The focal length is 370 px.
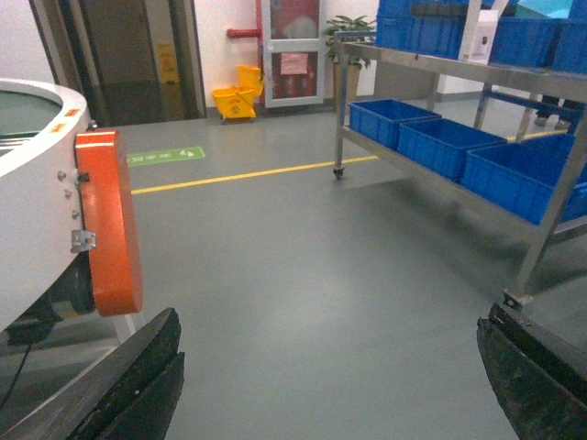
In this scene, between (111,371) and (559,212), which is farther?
(559,212)

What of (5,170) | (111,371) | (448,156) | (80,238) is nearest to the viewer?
(111,371)

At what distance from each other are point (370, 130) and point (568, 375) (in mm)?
2256

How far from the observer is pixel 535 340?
8.5 cm

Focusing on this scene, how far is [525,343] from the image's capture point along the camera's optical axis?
0.275ft

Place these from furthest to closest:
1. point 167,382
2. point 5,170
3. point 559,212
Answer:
point 559,212 > point 5,170 > point 167,382

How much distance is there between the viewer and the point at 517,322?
0.286 feet

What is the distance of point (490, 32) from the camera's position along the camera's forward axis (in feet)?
4.915

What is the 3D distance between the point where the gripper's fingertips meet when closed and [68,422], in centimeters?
6.2

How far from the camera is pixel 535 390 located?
82mm

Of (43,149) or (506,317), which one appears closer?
(506,317)

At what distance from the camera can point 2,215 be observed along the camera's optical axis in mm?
616

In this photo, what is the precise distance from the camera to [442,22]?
1.682m

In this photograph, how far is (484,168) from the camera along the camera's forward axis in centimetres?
153.1

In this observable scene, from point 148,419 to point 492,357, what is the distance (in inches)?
3.54

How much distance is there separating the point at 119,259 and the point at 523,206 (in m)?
1.387

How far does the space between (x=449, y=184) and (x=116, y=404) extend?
1767 mm

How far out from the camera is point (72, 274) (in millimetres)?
833

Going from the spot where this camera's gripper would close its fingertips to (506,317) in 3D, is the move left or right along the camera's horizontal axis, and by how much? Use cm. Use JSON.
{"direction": "right", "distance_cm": 4.1}

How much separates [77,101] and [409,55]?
1.430 meters

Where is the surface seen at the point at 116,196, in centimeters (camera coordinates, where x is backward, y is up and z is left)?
(-85.3, 7.7, 42.9)

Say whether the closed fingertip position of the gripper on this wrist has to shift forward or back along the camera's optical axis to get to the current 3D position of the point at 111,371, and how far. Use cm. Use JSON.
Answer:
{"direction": "back", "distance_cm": 2.5}

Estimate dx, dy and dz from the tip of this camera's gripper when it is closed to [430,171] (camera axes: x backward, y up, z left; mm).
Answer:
(-1703, 305, -610)

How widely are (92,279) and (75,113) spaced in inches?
17.44

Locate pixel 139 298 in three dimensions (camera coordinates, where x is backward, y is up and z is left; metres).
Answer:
(-0.940, -0.174, 0.414)

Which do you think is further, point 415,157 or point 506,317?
point 415,157

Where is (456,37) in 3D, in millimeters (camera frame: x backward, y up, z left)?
(-1631, 854, -675)
